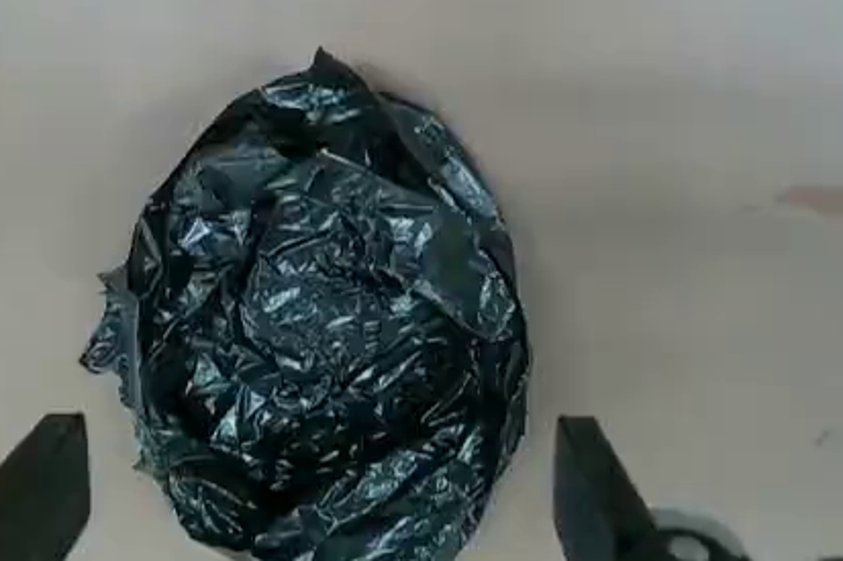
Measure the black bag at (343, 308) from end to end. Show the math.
Actual size ≈ 36.1 cm
Opposite edges: (208, 543), (447, 128)
Size in the image = √((447 - 208)² + (543 - 128)²) = 479 px
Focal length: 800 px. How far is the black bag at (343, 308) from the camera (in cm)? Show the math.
Depth = focal length · actual size / size in the image = 800 · 36.1 / 479 = 60.3 cm
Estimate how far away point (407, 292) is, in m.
0.606
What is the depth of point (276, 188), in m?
0.488
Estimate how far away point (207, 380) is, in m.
0.626
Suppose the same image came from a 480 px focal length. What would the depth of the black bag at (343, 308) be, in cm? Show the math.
Depth = focal length · actual size / size in the image = 480 · 36.1 / 479 = 36.2 cm
